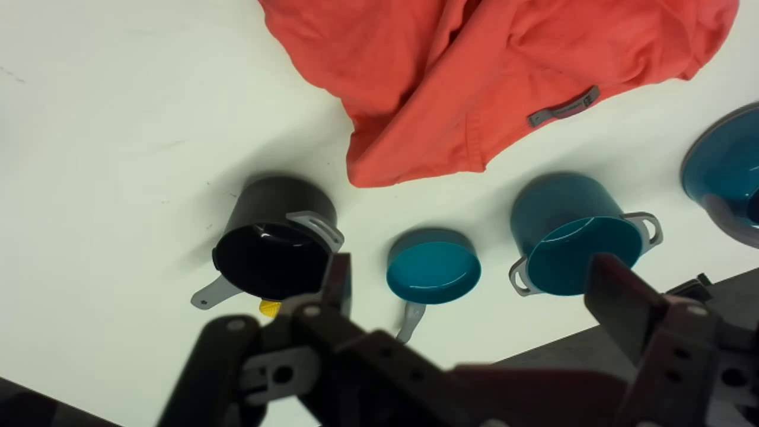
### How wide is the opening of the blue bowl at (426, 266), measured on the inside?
10.1 centimeters

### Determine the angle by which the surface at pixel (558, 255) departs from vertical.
19 degrees

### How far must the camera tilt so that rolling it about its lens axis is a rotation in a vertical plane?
50 degrees

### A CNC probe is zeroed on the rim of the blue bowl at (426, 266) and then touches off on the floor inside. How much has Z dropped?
1.9 centimeters

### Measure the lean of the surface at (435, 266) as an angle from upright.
86 degrees

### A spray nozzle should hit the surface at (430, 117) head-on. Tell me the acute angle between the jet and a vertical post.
22 degrees

